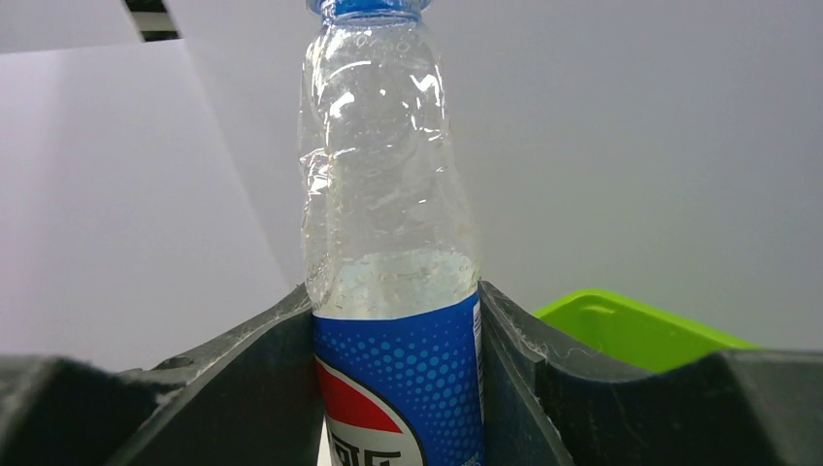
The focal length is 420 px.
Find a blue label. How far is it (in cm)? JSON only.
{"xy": [398, 366], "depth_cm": 9.8}
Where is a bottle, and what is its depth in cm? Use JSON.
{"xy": [389, 237], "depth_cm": 10.3}
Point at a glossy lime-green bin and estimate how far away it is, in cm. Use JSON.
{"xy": [646, 337], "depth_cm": 56.6}
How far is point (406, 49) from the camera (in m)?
0.104
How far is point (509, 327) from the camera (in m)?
0.095
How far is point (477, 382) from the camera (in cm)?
10.8
